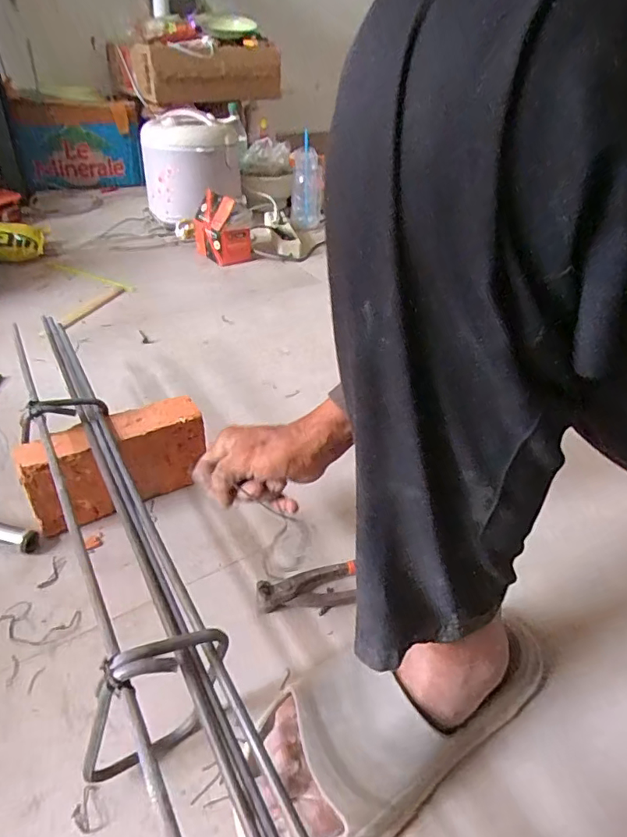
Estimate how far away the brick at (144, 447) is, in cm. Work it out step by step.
Edge pixels: (25, 495), (204, 433)
Physical size ≈ 21.2 cm
Apparent size = √((204 - 25)² + (495 - 433)²) = 189 px
Focal length ≈ 500 px
Depth = focal length × physical size / apparent size = 500 × 21.2 / 189 = 56.1 cm
